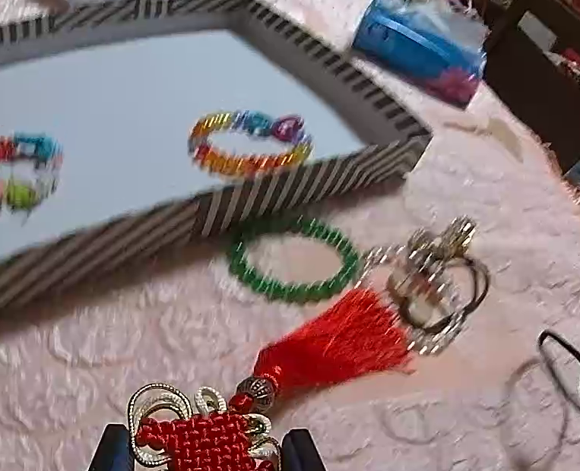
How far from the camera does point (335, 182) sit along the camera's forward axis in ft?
0.880

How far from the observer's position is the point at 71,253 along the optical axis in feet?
0.575

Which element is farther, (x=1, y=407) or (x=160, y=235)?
(x=160, y=235)

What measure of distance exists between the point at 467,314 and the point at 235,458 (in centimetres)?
19.3

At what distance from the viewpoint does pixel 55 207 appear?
0.720 ft

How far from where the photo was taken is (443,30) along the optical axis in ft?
1.437

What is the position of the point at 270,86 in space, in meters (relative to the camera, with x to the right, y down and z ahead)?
(-0.011, -0.117, 0.354)

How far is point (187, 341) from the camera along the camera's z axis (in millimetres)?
194

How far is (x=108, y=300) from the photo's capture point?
19.5cm

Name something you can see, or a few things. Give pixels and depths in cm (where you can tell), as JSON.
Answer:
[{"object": "striped tray", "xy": [30, 283], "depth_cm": 17.2}, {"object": "green bead bracelet", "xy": [292, 264]}, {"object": "red Chinese-knot ornament", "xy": [201, 447], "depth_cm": 11.0}]

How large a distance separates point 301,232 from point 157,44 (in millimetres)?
217

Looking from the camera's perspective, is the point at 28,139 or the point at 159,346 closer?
the point at 159,346

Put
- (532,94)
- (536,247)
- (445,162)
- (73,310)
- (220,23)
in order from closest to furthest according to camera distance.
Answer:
1. (73,310)
2. (536,247)
3. (445,162)
4. (220,23)
5. (532,94)

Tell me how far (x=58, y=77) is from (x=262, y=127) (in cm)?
15.0

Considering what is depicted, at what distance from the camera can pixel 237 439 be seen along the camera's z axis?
0.113 metres

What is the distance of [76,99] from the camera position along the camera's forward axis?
28.2 cm

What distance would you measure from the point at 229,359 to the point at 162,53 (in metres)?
0.264

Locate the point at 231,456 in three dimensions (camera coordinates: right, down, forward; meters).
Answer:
(-0.014, 0.056, 0.109)
